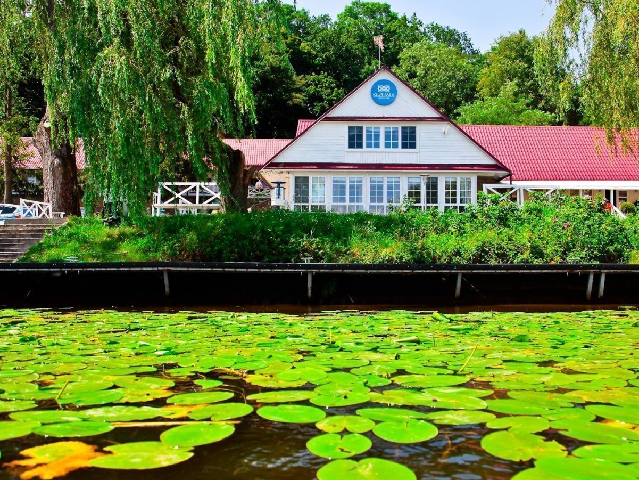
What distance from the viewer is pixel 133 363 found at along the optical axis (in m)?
4.35

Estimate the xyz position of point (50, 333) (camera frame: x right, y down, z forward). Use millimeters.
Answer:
(-2788, 969, 6115)

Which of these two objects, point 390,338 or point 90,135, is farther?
point 90,135

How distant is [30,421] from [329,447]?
147cm

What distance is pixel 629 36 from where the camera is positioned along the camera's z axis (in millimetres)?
15898

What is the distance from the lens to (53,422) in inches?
110

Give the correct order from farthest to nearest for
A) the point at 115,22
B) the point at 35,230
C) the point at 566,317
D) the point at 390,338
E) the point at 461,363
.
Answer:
1. the point at 35,230
2. the point at 115,22
3. the point at 566,317
4. the point at 390,338
5. the point at 461,363

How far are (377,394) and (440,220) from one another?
37.1 feet

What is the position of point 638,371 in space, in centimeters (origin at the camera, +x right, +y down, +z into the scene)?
(228, 93, 407)

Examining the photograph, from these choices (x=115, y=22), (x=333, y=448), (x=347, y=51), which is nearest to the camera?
(x=333, y=448)

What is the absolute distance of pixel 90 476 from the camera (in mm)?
2295

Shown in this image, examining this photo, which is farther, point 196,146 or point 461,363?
point 196,146

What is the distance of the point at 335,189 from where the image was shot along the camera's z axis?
22917mm

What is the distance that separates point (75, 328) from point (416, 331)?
12.5 ft

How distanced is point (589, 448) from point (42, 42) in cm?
1495

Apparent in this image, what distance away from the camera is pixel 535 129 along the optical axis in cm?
3043

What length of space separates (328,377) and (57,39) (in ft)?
39.9

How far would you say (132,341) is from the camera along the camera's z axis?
18.0ft

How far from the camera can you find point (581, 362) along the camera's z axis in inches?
173

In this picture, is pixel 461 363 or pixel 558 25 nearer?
pixel 461 363

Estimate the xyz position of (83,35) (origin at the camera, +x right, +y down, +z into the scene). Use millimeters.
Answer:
(-5172, -4486, 13071)

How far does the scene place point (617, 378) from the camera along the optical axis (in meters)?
3.81

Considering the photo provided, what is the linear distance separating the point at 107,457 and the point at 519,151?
2891 centimetres
